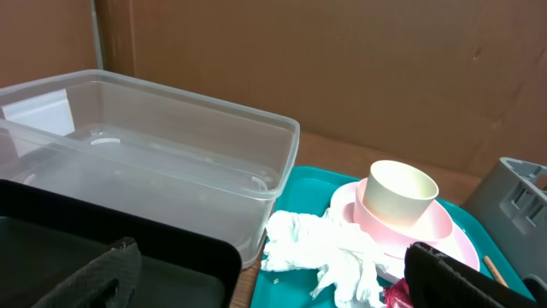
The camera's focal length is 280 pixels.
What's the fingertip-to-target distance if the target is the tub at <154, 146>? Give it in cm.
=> 40.3 cm.
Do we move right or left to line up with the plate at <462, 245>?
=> Right.
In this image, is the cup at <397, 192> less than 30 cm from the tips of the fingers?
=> Yep.
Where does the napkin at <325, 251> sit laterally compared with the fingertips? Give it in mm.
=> 50 mm right.
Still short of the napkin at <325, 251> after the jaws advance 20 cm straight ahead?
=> Nope.
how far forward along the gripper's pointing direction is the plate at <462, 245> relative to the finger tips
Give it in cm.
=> 19.8 cm.
